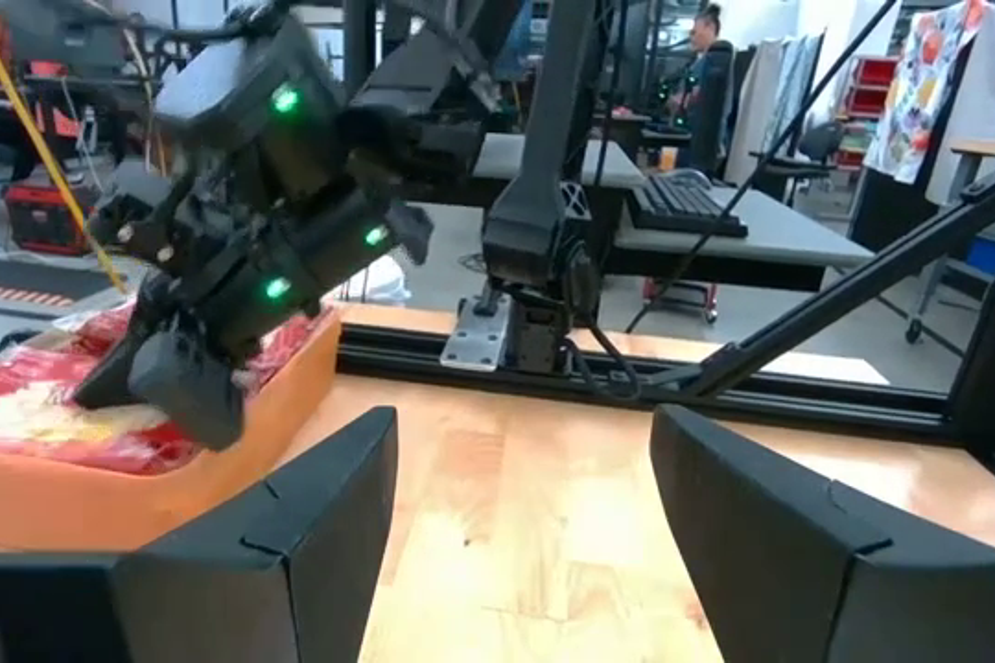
How far is the orange basket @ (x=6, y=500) displaced vertically from the end effector's aim, in the end effector frame?
(a) down 12.6 centimetres (b) up 12.6 centimetres
a
Along the viewing direction, how far away is the orange basket?
(a) 16.9 centimetres (b) 30.2 centimetres
b
Left of the end effector or right of it, where's the orange basket?
(a) right (b) left
b
